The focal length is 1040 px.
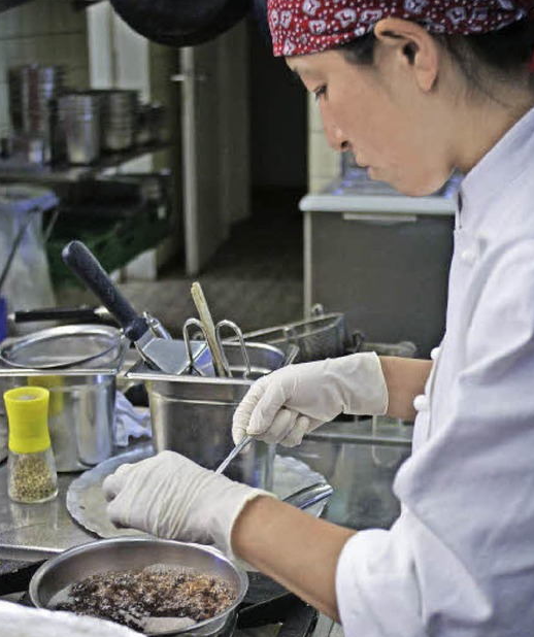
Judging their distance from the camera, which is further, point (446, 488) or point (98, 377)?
point (98, 377)

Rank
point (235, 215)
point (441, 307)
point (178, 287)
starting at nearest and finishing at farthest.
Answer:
point (441, 307) → point (178, 287) → point (235, 215)

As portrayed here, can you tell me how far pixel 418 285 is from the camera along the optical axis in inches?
153

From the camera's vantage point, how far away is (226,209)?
8.06m

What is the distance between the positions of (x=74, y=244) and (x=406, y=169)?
2.67 ft

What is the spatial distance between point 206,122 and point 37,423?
19.3 feet

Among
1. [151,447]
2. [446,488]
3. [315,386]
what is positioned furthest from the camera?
[151,447]

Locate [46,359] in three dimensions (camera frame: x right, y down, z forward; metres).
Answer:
(-0.41, 0.08, 1.94)

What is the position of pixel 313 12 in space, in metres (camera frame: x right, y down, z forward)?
(0.05, -0.31, 1.06)

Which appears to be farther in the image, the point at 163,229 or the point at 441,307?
the point at 163,229

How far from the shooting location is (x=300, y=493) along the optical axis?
1.61 metres

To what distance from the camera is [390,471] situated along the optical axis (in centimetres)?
189

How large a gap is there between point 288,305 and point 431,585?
5.52m

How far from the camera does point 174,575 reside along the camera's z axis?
1.32m

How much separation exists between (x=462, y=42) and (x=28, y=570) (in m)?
0.89

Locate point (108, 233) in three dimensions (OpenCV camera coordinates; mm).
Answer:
(-739, -397, 4863)

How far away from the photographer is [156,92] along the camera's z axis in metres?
6.92

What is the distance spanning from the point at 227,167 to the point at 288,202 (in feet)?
5.18

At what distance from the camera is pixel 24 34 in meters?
5.62

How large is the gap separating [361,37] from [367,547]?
19.7 inches

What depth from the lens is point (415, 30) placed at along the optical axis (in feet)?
3.30

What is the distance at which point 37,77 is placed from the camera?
17.1 feet

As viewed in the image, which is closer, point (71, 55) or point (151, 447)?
point (151, 447)
